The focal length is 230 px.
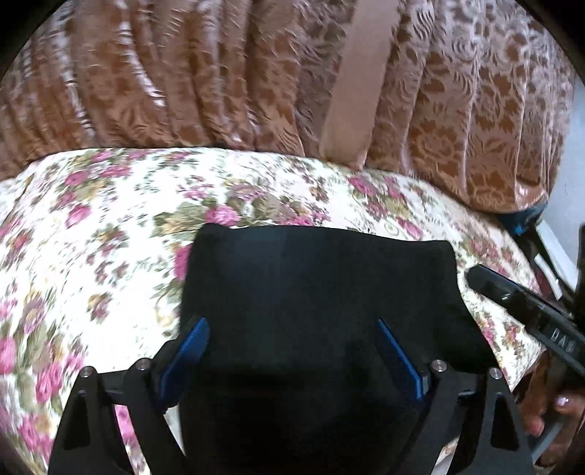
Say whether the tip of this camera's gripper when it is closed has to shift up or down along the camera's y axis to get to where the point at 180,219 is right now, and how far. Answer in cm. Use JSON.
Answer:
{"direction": "up", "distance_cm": 8.1}

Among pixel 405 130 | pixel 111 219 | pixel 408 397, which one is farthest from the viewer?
pixel 405 130

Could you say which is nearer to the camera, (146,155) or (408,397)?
(408,397)

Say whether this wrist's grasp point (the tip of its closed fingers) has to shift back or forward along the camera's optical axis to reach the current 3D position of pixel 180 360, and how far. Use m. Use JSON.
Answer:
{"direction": "back", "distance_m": 0.052}

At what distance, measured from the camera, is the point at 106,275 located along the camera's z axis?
0.192 m

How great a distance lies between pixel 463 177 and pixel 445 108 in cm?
22.5

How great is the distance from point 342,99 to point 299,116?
125 millimetres

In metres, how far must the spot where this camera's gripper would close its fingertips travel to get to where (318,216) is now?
0.233

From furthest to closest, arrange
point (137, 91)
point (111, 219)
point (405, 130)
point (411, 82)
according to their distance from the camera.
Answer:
point (405, 130) > point (411, 82) > point (137, 91) > point (111, 219)

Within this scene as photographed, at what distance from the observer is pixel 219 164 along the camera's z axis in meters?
0.378

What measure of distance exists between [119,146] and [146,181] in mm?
232

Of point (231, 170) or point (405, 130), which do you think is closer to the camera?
point (231, 170)

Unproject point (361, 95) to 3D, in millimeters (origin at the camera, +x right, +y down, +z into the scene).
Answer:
(140, -313, 347)

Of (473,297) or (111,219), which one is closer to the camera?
(111,219)

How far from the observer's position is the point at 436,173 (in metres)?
0.562

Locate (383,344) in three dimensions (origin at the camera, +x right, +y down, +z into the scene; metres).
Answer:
(0.048, 0.046, 0.102)

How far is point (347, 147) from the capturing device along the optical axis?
1.490ft

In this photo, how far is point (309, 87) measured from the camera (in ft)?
1.305

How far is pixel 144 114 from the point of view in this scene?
327 millimetres

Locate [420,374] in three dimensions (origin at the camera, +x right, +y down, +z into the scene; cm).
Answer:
(4.8, 4.4, 6.4)

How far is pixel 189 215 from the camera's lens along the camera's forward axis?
0.908 ft

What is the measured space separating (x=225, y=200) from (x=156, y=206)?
0.341 ft

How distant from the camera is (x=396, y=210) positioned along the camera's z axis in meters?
0.429

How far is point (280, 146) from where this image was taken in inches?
18.79

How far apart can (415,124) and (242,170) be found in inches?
19.59

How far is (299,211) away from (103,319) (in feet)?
0.978

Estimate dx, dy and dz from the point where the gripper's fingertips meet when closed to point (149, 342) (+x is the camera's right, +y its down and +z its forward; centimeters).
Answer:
(-12.8, 4.5, 3.3)
